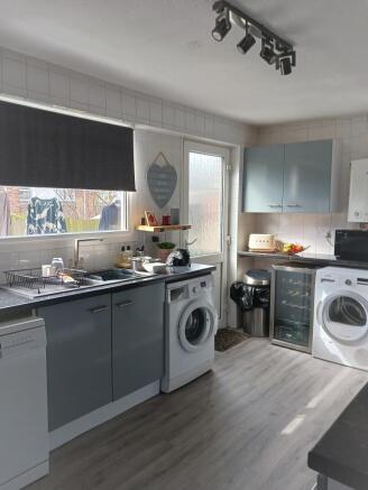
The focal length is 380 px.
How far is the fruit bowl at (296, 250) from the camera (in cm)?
421.2
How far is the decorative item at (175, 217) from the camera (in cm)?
363.6
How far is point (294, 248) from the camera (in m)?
4.144
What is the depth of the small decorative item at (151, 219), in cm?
319.2
